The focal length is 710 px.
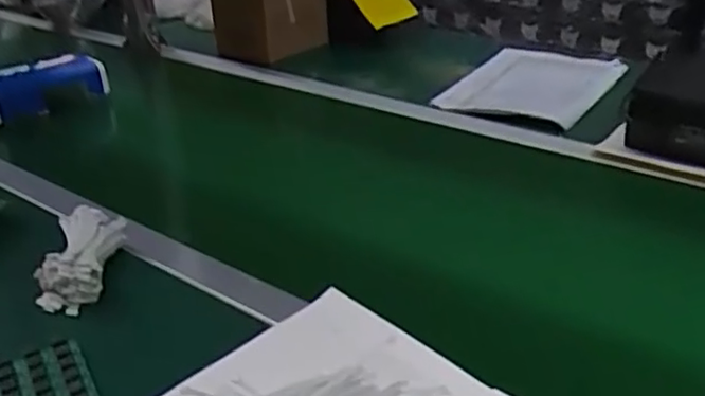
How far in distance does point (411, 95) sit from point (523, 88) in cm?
16.7

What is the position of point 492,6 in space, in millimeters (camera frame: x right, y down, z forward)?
(447, -609, 2258)

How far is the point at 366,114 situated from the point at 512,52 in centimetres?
31.0

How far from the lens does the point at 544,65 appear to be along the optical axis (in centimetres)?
107.7

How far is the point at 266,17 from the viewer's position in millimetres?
1102

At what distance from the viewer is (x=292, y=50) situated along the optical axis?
3.855 ft

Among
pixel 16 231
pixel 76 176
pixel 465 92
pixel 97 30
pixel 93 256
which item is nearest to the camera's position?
pixel 93 256

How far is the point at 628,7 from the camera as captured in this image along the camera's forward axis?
2.140 meters

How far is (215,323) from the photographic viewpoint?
0.612 meters

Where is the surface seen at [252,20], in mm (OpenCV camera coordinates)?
(-158, -281, 1121)

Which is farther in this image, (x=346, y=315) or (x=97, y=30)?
(x=97, y=30)

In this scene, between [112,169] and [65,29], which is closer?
[112,169]

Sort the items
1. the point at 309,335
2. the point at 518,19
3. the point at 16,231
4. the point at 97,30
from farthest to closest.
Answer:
1. the point at 518,19
2. the point at 97,30
3. the point at 16,231
4. the point at 309,335

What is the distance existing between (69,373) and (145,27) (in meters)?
0.818

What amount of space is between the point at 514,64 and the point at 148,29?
24.32 inches

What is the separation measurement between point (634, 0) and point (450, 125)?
1478 mm

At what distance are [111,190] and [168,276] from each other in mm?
328

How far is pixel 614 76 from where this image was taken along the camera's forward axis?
1061mm

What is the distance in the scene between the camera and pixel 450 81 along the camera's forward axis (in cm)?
106.4

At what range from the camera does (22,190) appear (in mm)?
840

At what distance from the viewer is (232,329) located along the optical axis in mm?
602

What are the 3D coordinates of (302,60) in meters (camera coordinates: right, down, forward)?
(-0.083, -0.225, 1.165)

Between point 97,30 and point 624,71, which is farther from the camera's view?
point 97,30
